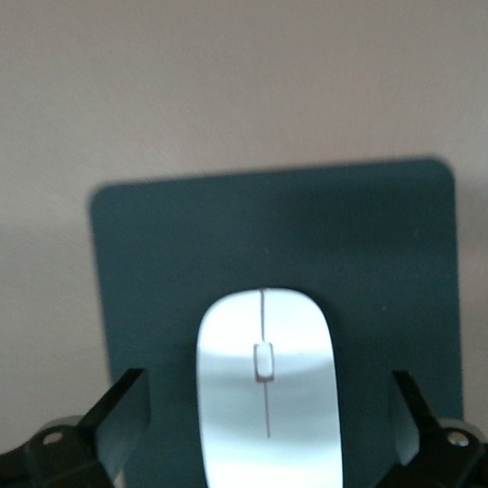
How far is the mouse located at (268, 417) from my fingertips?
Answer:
0.9 centimetres.
